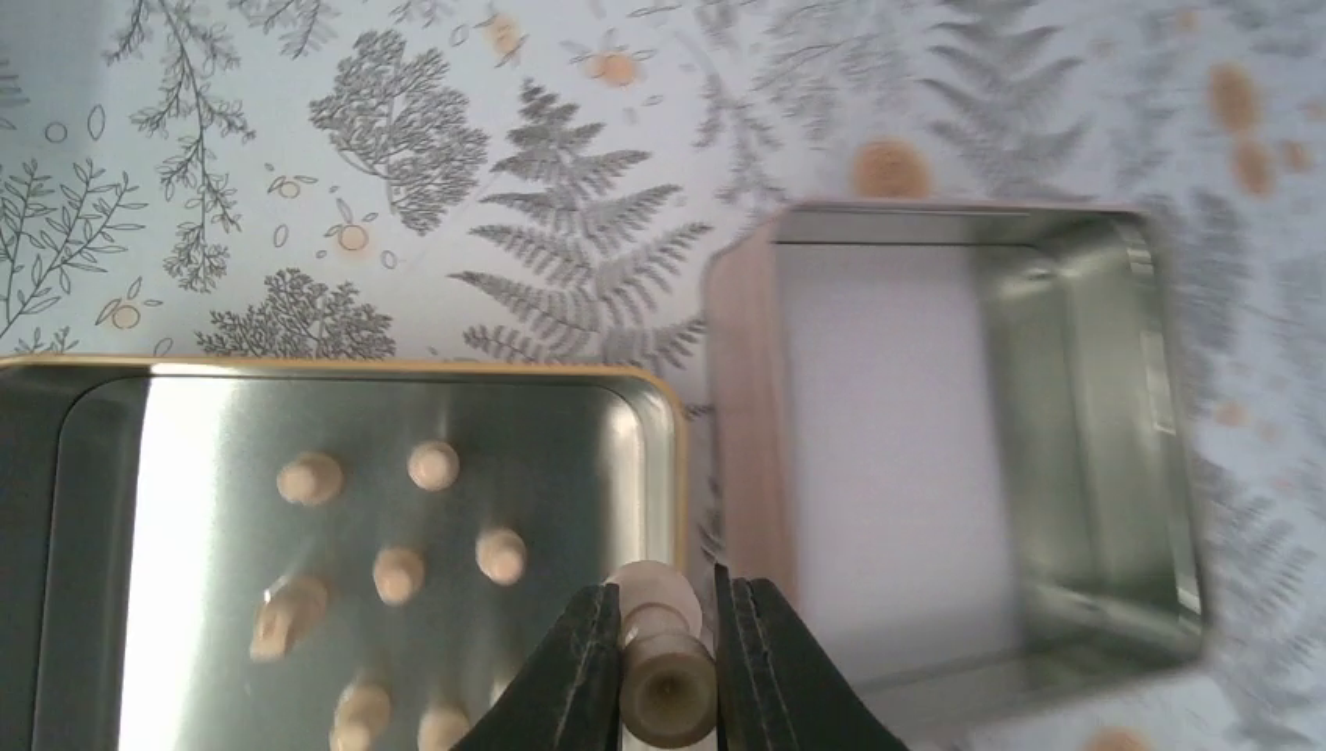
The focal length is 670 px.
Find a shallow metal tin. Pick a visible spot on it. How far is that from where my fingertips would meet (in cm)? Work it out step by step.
Where the fingertips would meet: at (679, 620), depth ≈ 9.5 cm
Shallow metal tin: at (154, 532), depth ≈ 20.5 cm
Forward = object depth - fingertip depth = 20.5 - 9.5 = 11.0 cm
Right of the fingertips ≈ -16.0 cm
Down from the fingertips ≈ 1.3 cm
Distance = √(forward² + right² + down²) = √(11.0² + (-16.0)² + 1.3²) = 19.5 cm
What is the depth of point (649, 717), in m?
0.082
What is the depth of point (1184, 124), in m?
0.356
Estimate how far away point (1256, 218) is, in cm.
36.6
